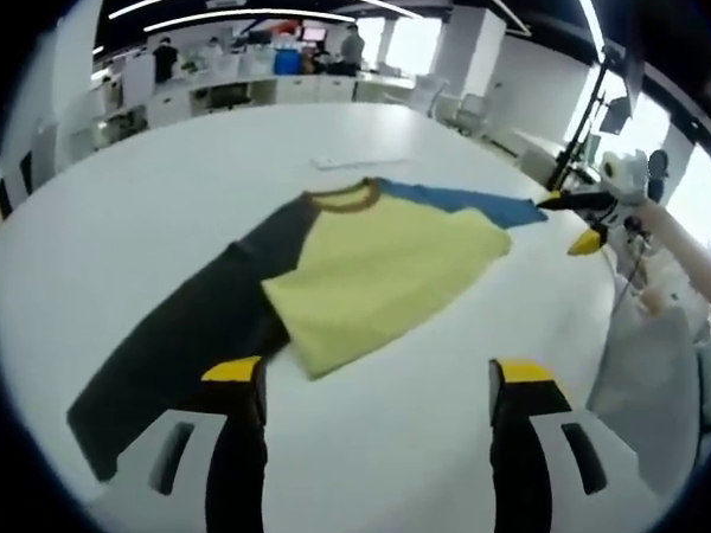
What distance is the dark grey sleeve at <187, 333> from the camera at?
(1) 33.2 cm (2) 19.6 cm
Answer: 2
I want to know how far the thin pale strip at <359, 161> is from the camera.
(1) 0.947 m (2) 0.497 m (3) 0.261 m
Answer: 2
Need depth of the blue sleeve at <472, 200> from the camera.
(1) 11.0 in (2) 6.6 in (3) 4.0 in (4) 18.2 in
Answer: 4
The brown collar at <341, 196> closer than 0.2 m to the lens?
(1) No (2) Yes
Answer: 1
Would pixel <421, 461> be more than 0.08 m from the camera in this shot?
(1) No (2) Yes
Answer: 2
